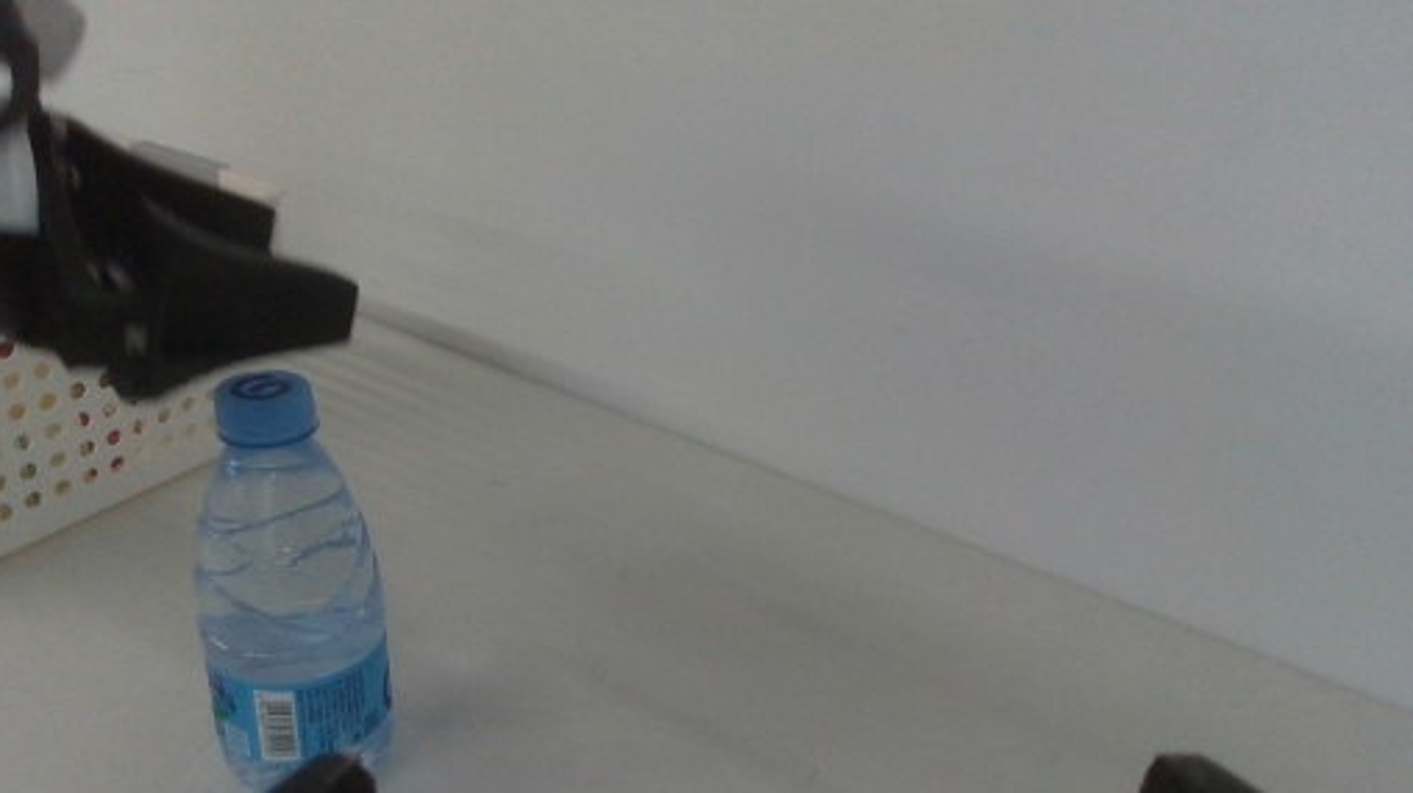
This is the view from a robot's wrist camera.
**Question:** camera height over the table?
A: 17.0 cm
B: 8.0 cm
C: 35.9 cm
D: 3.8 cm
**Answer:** C

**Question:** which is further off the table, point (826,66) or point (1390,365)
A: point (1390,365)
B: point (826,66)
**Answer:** B

